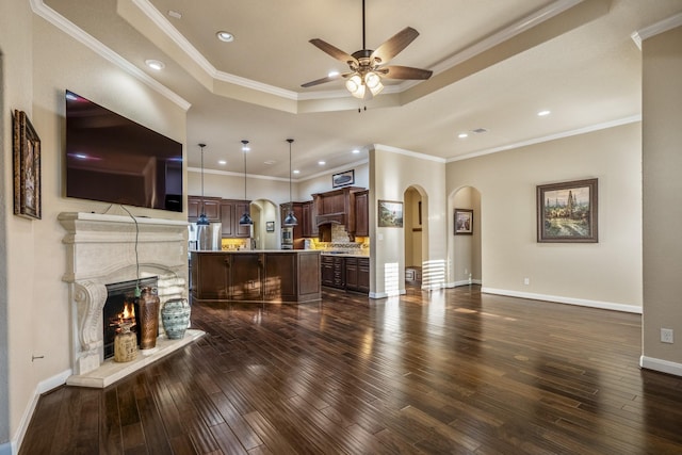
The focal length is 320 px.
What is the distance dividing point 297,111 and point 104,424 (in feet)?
14.0

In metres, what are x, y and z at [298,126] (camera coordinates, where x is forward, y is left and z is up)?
(5.57, 0.72, 1.74)

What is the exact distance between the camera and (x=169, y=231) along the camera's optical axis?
4047 mm

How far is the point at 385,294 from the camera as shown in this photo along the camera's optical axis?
22.2 feet

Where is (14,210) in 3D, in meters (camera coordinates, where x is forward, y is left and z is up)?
(2.08, 2.09, 0.11)

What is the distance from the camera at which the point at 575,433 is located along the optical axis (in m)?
2.10

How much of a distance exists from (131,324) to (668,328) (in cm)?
510

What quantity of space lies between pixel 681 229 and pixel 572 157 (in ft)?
11.8

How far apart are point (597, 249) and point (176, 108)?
712 centimetres

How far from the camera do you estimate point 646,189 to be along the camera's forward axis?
10.2 feet

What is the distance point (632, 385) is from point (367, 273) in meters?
4.68

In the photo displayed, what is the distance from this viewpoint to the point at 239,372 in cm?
309

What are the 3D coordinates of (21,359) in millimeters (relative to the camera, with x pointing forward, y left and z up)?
(2166, 2130, -882)

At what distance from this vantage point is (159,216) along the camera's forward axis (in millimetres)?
4012

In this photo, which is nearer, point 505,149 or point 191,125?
point 191,125

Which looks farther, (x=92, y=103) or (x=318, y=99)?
(x=318, y=99)

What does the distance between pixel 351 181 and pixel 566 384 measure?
6.42m

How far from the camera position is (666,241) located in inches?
117

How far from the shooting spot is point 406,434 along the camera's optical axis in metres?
2.09

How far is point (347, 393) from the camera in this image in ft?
8.66

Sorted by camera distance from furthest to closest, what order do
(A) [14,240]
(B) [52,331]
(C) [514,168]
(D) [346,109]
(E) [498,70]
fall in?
(C) [514,168]
(D) [346,109]
(E) [498,70]
(B) [52,331]
(A) [14,240]

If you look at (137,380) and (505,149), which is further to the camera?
(505,149)

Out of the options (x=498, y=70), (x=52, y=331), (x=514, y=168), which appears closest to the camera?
(x=52, y=331)
